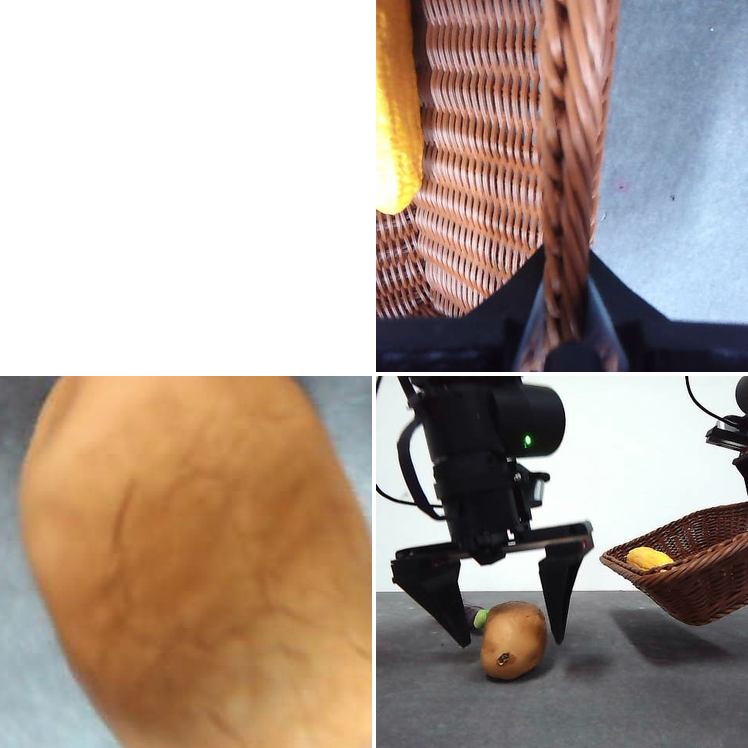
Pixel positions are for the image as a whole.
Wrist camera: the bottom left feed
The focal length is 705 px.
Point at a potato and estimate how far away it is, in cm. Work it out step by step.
Position in the image: (210, 574)
Opposite edges: (59, 637), (361, 514)
Size in the image = sqrt((361 - 59)^2 + (637 - 514)^2) = 326 px
True size: about 5.5 cm
Distance from the camera = focal length * true size / size in the image = 705 * 5.5 / 326 = 11.9 cm
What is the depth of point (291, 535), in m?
0.113
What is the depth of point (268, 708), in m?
0.112
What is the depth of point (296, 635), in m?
0.112
